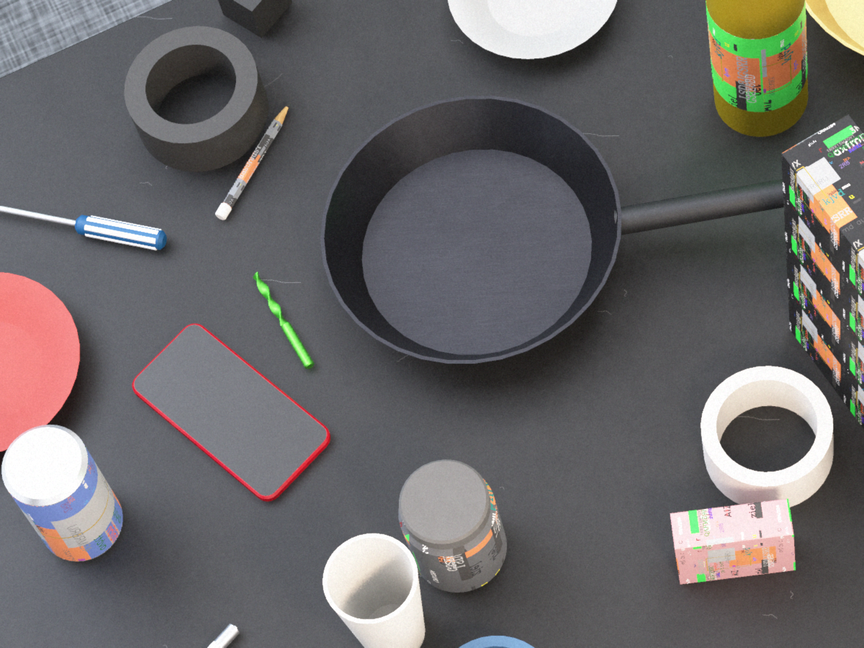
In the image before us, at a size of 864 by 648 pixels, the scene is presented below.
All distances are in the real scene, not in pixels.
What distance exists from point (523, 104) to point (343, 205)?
166 millimetres

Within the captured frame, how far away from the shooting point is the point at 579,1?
2371 millimetres

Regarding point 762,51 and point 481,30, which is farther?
point 481,30

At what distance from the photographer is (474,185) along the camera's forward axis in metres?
2.308

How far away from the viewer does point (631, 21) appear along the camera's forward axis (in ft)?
7.745

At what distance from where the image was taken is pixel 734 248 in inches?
88.82

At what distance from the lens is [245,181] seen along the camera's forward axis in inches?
91.93

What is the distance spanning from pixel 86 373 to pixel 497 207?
35.7cm

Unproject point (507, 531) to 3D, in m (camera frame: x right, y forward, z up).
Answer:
(0.058, 2.176, -0.159)

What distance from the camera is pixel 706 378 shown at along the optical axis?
2.210 meters

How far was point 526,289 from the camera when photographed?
2260mm

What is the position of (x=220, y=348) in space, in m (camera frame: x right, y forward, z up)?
(-0.169, 2.268, -0.020)

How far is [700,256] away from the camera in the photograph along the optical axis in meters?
2.257

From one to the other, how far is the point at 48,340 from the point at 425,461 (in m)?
0.328

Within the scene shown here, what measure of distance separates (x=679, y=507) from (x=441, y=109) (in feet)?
1.271

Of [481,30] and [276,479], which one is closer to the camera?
[276,479]
